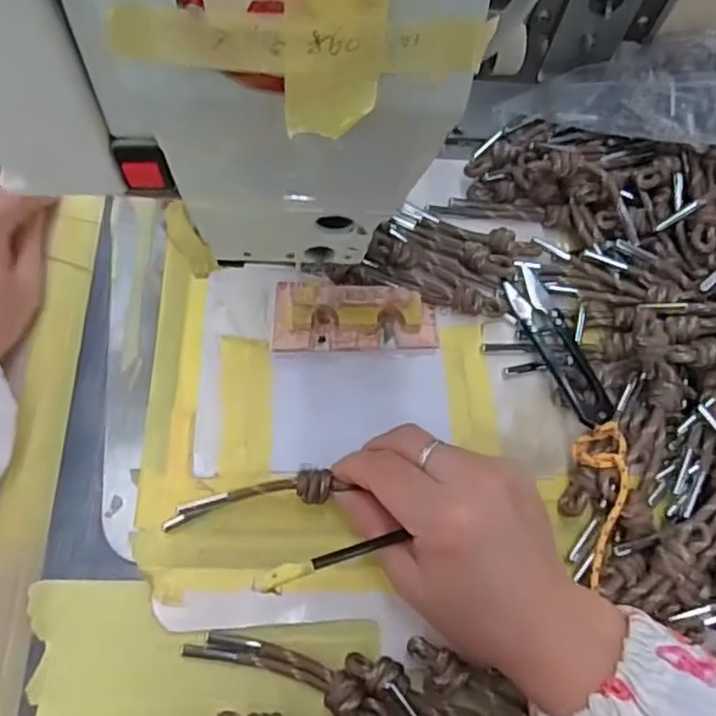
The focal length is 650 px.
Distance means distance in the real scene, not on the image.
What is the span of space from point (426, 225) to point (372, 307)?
0.225ft

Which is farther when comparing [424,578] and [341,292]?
[341,292]

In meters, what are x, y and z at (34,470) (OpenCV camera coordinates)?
(-0.154, 0.053, 0.309)

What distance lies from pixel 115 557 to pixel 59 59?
215 millimetres

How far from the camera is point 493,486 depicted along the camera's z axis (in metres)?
0.262

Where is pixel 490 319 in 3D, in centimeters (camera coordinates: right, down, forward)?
(7.3, -2.1, 35.5)

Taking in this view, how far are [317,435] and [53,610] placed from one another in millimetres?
140

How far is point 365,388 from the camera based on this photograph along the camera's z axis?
1.116 feet

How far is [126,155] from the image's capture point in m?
0.206

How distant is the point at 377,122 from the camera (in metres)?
0.176

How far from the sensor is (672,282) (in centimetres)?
34.9

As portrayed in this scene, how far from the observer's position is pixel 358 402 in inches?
13.28

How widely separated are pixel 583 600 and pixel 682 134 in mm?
255

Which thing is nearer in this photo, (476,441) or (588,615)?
(588,615)

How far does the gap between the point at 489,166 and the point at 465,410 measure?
0.148m

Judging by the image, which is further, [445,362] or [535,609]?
[445,362]

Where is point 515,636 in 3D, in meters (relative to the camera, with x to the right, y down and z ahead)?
(0.062, 0.108, 0.259)

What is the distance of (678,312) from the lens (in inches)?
13.14

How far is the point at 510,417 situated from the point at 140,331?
0.199 meters

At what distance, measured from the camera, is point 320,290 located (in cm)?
33.7

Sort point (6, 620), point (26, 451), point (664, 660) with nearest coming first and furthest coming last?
point (664, 660) < point (6, 620) < point (26, 451)

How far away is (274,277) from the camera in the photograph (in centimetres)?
35.5

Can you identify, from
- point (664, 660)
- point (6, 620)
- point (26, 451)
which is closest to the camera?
point (664, 660)
